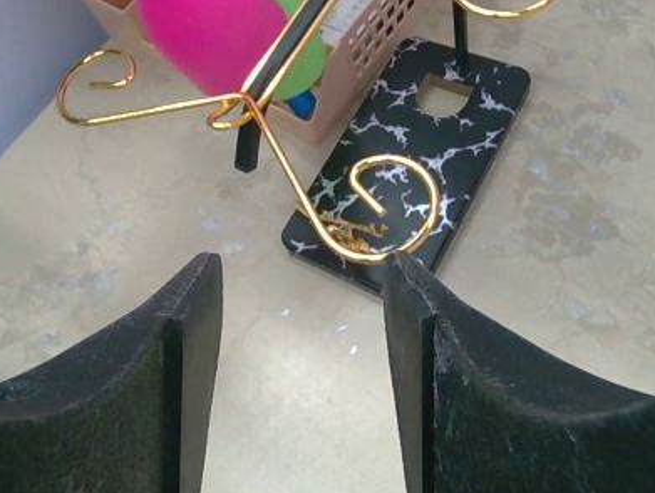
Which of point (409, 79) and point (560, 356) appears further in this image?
point (409, 79)

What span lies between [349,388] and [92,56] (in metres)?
0.498

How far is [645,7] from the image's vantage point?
2.148 feet

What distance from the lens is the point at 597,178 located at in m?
0.592

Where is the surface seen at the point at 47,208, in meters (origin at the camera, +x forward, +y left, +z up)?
(0.704, 0.305, 0.041)

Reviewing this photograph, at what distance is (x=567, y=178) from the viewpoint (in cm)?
59.8

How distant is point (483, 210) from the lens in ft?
1.974

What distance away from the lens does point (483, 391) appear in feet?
0.246

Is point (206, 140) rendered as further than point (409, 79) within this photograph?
Yes

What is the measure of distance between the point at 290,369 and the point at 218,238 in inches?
5.96

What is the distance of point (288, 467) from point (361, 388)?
0.086 meters

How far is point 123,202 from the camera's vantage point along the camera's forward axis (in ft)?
2.253

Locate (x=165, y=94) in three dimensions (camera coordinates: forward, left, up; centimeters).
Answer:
(73.6, 18.6, 17.3)

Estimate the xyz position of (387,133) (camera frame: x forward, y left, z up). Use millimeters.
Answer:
(633, -58, 109)

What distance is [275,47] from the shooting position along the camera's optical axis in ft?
1.190

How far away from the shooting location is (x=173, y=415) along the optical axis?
9.5cm

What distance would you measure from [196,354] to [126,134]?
65.9 centimetres

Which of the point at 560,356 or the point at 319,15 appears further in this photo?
the point at 560,356

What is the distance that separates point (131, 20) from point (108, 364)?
26.95 inches

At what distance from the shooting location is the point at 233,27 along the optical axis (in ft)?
1.269

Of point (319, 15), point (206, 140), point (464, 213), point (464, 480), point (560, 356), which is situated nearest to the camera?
point (464, 480)

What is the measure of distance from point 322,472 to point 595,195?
1.092ft

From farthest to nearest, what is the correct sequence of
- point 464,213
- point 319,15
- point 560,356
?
point 464,213 > point 560,356 > point 319,15
